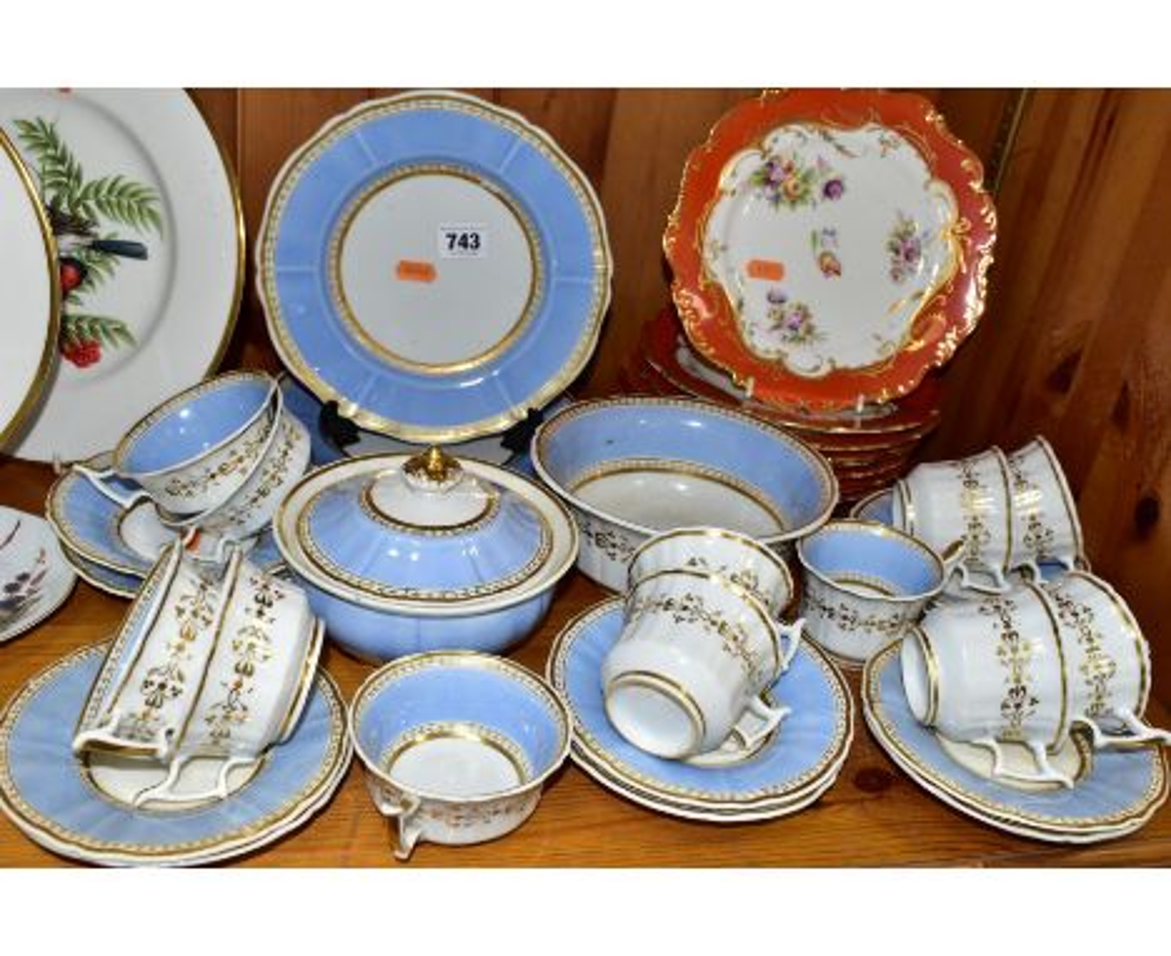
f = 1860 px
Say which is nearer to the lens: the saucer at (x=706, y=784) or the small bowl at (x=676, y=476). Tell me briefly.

The saucer, I think.

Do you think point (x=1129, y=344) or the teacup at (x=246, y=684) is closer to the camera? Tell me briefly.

That's the teacup at (x=246, y=684).

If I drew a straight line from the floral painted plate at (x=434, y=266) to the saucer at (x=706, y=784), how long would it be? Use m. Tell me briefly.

approx 0.355m

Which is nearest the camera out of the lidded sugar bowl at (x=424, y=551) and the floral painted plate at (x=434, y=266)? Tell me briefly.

Should be the lidded sugar bowl.

